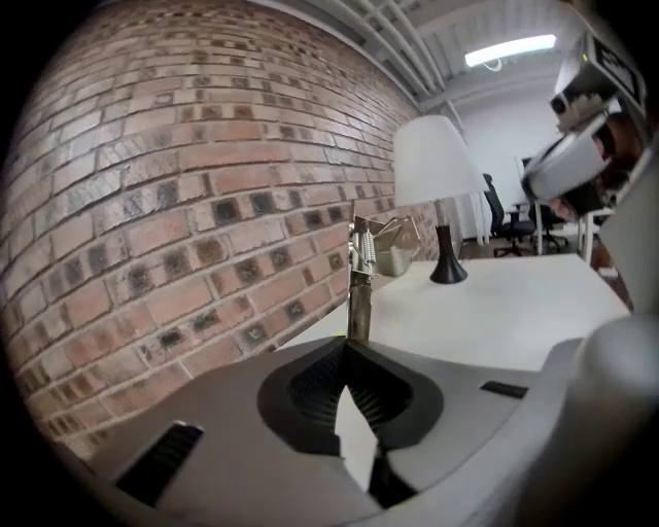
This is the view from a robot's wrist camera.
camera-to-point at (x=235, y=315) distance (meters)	0.243
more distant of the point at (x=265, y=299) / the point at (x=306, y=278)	point at (x=306, y=278)
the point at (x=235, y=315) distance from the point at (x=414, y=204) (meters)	0.388
